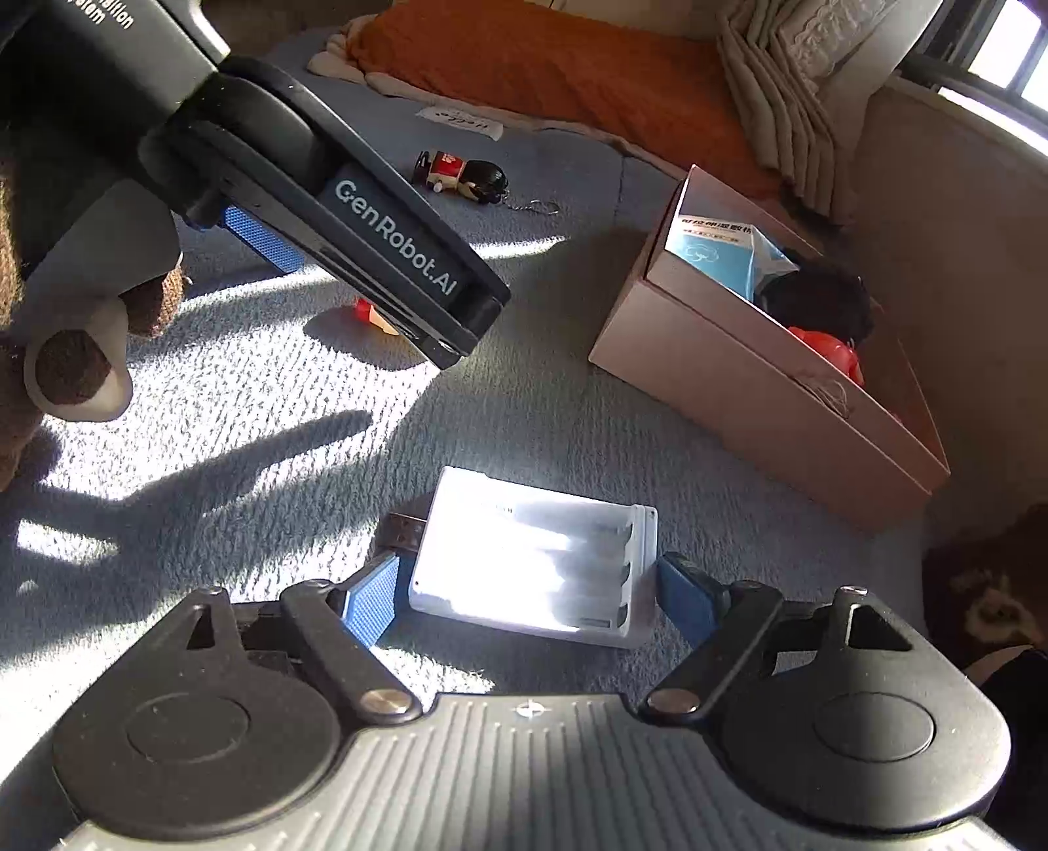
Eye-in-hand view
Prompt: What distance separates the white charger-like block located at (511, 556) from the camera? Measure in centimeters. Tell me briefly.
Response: The white charger-like block located at (511, 556) sits 13 centimeters from the camera.

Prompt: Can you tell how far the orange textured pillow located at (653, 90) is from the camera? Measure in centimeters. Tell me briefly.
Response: The distance from the camera to the orange textured pillow located at (653, 90) is 51 centimeters.

